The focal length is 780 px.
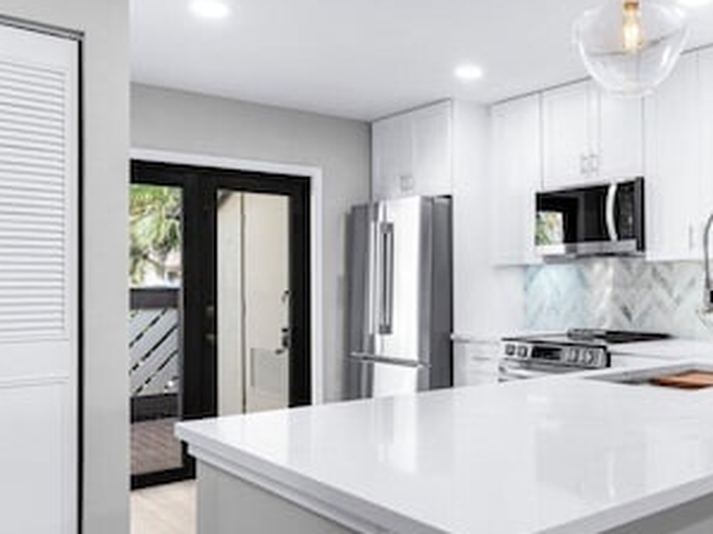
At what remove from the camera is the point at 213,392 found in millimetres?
5266

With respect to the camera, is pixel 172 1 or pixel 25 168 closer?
pixel 25 168

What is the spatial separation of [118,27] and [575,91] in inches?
102

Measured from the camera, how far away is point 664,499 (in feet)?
3.59

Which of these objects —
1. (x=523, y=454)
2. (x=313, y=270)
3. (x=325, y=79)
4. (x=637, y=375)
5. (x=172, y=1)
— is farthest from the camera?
(x=313, y=270)

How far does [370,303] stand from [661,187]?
2138mm

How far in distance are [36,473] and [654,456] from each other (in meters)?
2.07

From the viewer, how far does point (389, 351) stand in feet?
16.6

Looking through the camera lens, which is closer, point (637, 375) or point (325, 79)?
point (637, 375)

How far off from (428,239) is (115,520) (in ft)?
8.38

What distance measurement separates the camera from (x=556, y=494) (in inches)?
43.5

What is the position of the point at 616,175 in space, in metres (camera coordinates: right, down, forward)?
(1.43, -0.51, 4.09)

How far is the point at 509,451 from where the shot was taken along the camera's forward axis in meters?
1.40

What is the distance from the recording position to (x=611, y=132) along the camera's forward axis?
4134 mm

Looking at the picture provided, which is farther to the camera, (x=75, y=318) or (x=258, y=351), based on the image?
(x=258, y=351)

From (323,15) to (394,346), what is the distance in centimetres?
219

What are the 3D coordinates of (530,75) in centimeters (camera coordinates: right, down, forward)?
(100, -110, 436)

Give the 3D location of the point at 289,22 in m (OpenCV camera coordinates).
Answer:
(-0.28, -1.12, 3.73)

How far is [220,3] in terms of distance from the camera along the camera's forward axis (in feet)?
11.6

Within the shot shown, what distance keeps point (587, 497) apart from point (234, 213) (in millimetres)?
4488

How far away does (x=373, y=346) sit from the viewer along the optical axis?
5241 mm

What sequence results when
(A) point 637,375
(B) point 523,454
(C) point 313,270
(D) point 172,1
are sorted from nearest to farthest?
(B) point 523,454 → (A) point 637,375 → (D) point 172,1 → (C) point 313,270

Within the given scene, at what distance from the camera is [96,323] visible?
9.15ft
